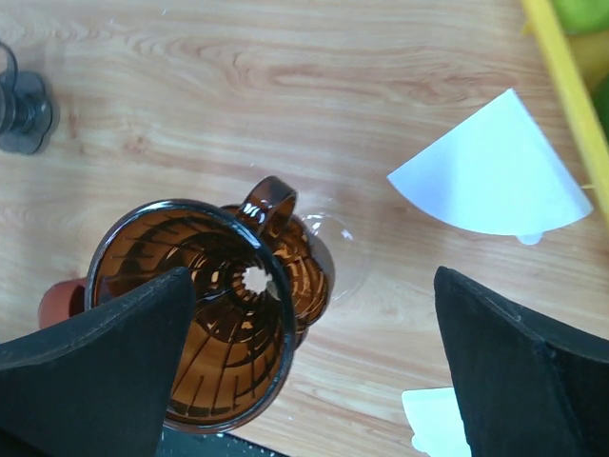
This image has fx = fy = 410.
**Estimate the real-world distance between the surface at [103, 162] and the surface at [37, 144]. Answer in inches. A rough figure will do.**
approx. 3 inches

**Which is further into the scene, the surface at [383, 47] or the surface at [9, 98]?**
the surface at [9, 98]

**the surface at [37, 144] vs the surface at [523, 301], which is further away**
the surface at [37, 144]

